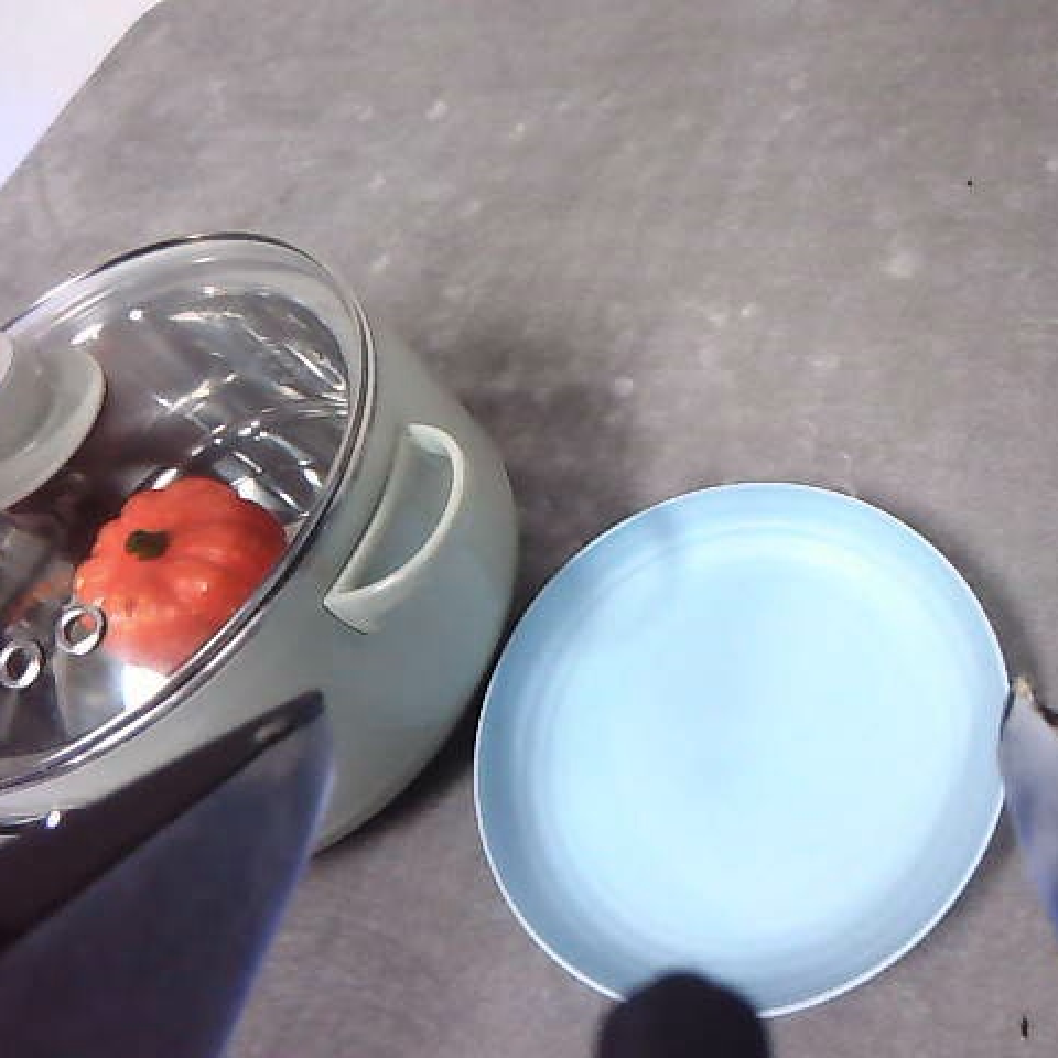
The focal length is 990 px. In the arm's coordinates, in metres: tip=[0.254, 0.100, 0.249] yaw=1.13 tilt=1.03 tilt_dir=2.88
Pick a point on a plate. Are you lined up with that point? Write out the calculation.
Plate: at (750, 739)
Where the gripper would land, going straight down: (871, 1032)
Gap right in the image ≈ -0.033 m
Gap up in the image ≈ 0.100 m
Image right, in the arm's axes = (cos(yaw), sin(yaw)) = (cos(1.13), sin(1.13)) = (0.427, 0.904)
Image up, in the arm's axes = (-sin(yaw), cos(yaw)) = (-0.904, 0.427)
Move = gap right × image right + gap up × image up = -0.033 × (0.427, 0.904) + 0.100 × (-0.904, 0.427) = (-0.104, 0.013) m
New position = tip + move = (0.254, 0.100) + (-0.104, 0.013) = (0.150, 0.113) m
Length of the move = √((-0.104)² + 0.013²) = 0.105 m
Lined up (within 0.02 m)? 0.105 ≥ 0.02, so no
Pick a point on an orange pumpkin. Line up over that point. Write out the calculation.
Orange pumpkin: at (179, 567)
Where the gripper would land, going straight down: (871, 1032)
Gap right in the image ≈ -0.227 m
Gap up in the image ≈ 0.149 m
Image right, in the arm's axes = (cos(yaw), sin(yaw)) = (cos(1.13), sin(1.13)) = (0.427, 0.904)
Image up, in the arm's axes = (-sin(yaw), cos(yaw)) = (-0.904, 0.427)
Move = gap right × image right + gap up × image up = -0.227 × (0.427, 0.904) + 0.149 × (-0.904, 0.427) = (-0.232, -0.142) m
New position = tip + move = (0.254, 0.100) + (-0.232, -0.142) = (0.022, -0.042) m
Length of the move = √((-0.232)² + (-0.142)²) = 0.272 m
Lined up to begin with (within 0.02 m)? 0.272 ≥ 0.02, so no
